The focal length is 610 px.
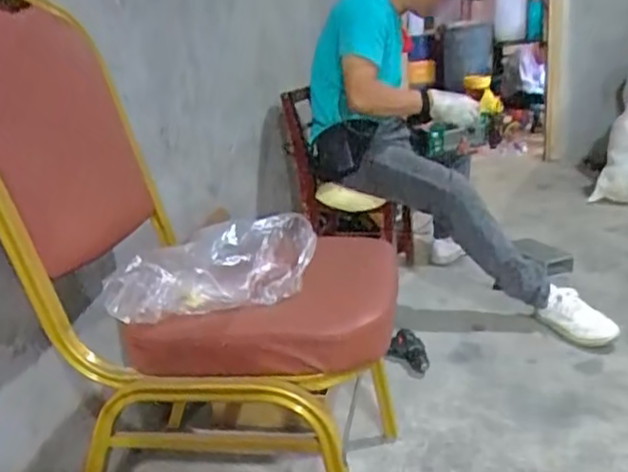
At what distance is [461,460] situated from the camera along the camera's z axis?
1185 mm

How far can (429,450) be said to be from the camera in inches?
49.54

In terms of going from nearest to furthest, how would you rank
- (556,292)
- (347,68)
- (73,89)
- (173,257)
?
(173,257) → (73,89) → (347,68) → (556,292)

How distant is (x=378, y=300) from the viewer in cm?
83.4

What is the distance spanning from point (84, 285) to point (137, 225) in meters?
0.15

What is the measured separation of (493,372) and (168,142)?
969 mm

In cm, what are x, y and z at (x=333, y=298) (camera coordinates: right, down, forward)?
(2.7, 8.8, 86.0)

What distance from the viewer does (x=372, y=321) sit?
2.552ft

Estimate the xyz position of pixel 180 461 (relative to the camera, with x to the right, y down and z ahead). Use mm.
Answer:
(-279, 472, 1274)

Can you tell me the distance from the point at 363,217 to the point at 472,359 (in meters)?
0.67

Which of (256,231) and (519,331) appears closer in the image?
(256,231)

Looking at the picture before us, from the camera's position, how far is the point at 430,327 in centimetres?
180.2

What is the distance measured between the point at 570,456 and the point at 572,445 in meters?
0.03

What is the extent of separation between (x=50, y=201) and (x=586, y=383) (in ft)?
3.99

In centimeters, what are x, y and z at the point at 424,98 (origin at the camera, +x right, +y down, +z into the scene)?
(26.6, -33.1, 146.4)

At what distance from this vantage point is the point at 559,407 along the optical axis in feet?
4.41

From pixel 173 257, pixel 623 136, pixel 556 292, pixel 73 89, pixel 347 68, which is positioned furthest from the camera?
pixel 623 136

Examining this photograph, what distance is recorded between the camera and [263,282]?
2.820 feet

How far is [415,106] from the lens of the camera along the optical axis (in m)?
1.54

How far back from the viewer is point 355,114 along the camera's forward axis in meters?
1.57

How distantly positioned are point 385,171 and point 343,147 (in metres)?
0.13

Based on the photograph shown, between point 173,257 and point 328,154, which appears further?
point 328,154

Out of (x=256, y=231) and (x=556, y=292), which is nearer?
(x=256, y=231)
